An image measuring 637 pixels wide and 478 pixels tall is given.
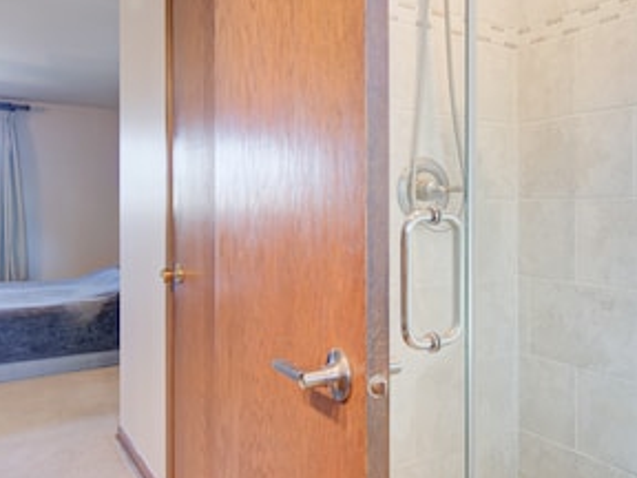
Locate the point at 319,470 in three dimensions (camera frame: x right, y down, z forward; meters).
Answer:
(0.01, 0.38, 0.95)

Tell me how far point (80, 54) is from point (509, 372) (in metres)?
4.37

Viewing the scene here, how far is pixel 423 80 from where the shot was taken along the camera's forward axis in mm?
1436

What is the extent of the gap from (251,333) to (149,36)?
180 cm

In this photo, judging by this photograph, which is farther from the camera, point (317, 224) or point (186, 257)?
point (186, 257)

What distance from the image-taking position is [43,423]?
11.2 ft

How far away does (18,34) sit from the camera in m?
4.14

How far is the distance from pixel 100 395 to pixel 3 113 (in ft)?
13.2

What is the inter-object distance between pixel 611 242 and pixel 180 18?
5.63ft

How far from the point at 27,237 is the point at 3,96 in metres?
1.60

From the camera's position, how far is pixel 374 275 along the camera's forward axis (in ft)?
2.66

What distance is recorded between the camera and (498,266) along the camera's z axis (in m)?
1.62

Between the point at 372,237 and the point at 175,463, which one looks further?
the point at 175,463

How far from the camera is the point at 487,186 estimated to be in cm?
158

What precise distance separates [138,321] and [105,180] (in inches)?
189

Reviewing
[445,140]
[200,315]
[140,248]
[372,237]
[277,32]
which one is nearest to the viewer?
[372,237]

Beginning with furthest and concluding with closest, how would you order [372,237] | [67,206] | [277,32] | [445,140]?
1. [67,206]
2. [445,140]
3. [277,32]
4. [372,237]

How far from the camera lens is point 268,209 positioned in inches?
43.4

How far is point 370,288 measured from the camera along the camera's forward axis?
0.81 meters

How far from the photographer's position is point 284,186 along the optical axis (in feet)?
3.40

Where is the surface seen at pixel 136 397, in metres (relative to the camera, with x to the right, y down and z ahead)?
(-0.86, 0.75, 2.79)

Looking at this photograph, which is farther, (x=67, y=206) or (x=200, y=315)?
(x=67, y=206)

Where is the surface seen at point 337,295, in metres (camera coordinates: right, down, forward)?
(0.04, 0.09, 0.88)
